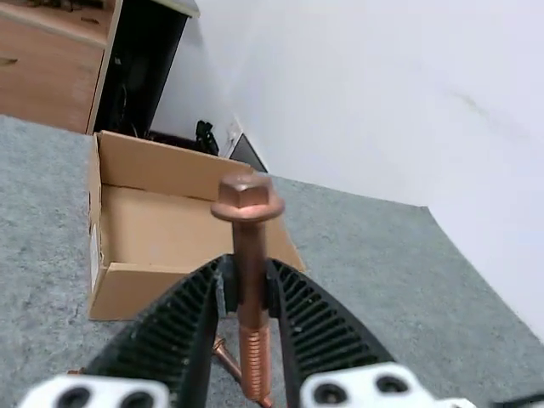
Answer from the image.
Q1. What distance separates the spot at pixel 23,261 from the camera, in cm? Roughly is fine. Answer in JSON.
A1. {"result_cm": 36}

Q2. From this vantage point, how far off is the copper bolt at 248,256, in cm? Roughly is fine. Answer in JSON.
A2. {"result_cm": 12}

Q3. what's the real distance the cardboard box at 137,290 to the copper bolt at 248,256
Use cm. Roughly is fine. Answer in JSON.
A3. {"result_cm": 23}

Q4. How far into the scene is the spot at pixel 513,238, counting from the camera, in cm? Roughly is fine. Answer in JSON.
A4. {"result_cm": 63}

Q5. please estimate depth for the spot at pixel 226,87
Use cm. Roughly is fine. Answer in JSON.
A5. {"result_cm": 143}

